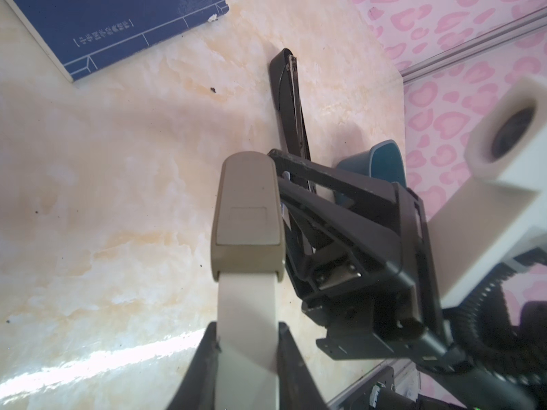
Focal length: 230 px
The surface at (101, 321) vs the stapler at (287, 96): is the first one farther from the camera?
No
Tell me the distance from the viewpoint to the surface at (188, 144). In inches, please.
8.3 inches
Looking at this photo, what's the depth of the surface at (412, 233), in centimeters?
13.3 centimeters
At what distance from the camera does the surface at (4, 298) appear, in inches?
4.6 inches
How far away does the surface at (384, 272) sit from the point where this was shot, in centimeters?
11.0 centimeters
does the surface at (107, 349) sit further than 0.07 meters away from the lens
Yes
